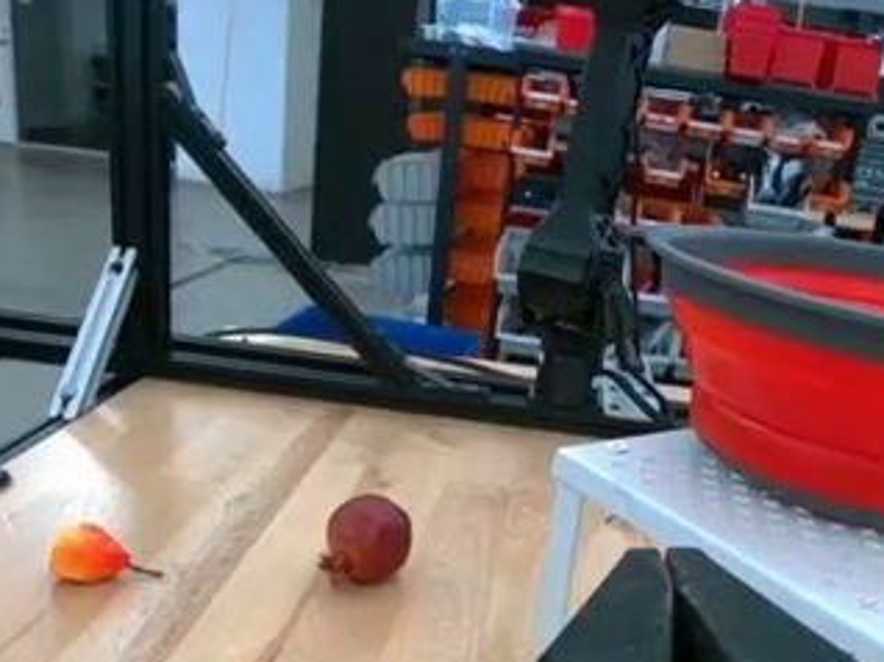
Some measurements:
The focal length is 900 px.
[request] What's the camera's distance to the fruit @ x=365, y=527?
[reply] around 48.7cm
[request] Width across the fruit @ x=365, y=527, please.
[reply] around 4.5cm
